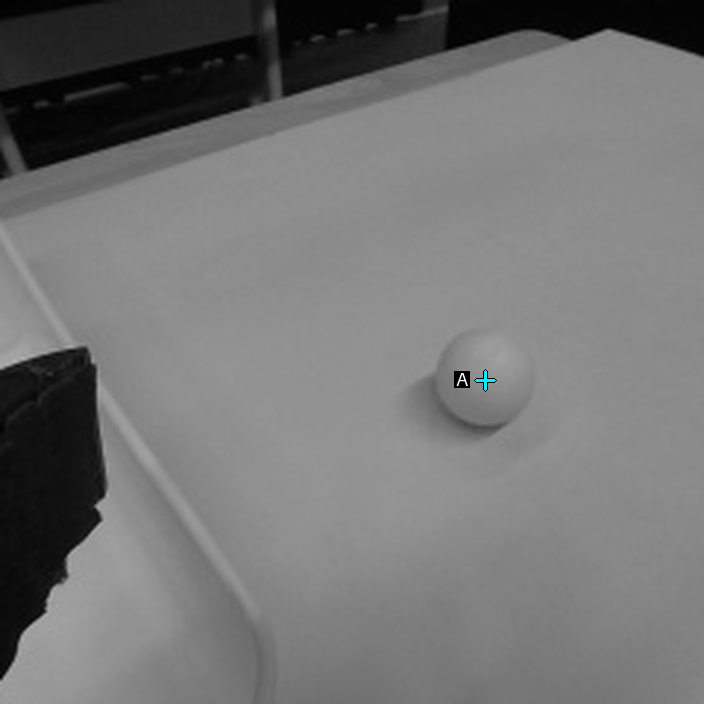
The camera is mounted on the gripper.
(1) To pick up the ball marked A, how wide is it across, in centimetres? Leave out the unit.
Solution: 4.1
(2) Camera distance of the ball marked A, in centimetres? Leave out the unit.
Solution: 24.8
